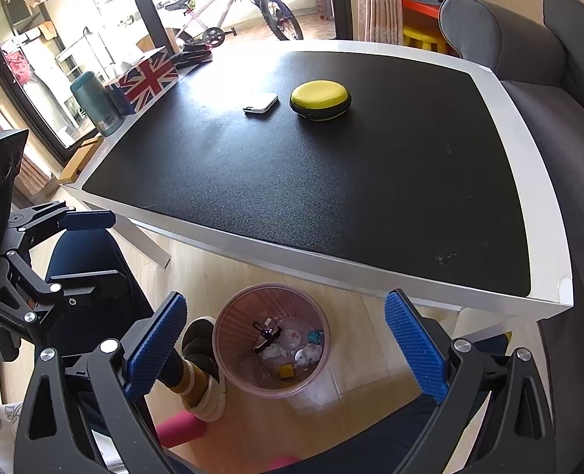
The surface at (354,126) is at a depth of 27.5 cm.
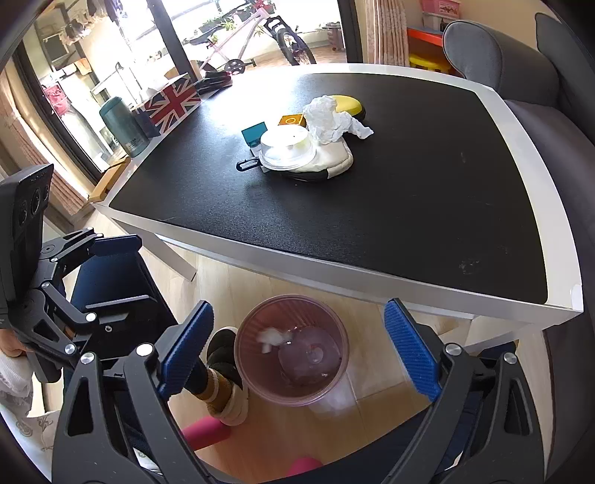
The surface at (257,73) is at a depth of 51.8 cm.
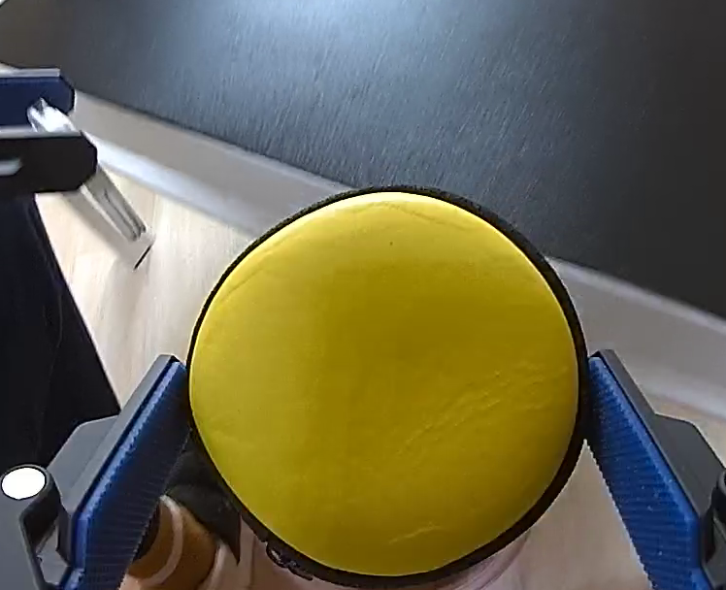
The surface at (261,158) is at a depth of 23.0 cm.
